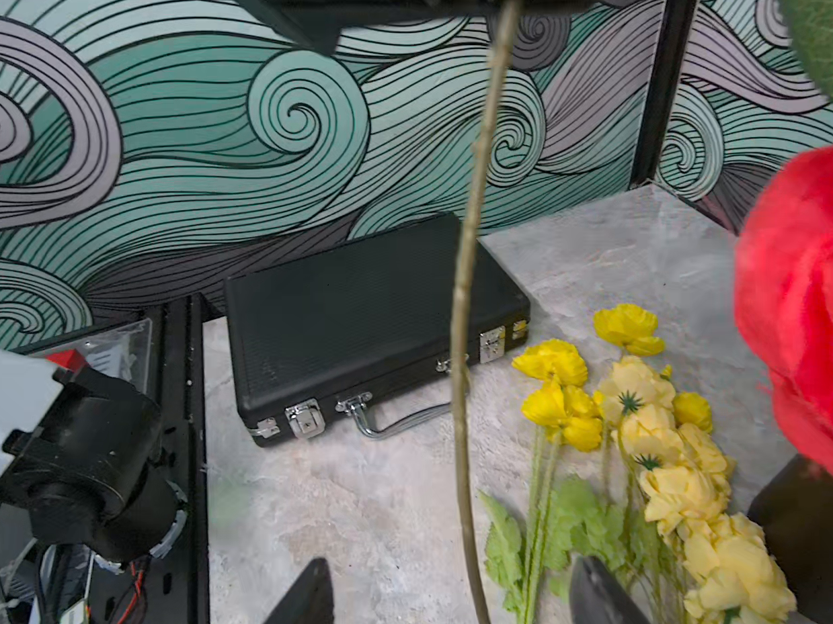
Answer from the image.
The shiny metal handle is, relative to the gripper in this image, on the left.
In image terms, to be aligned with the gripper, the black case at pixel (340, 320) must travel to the right.
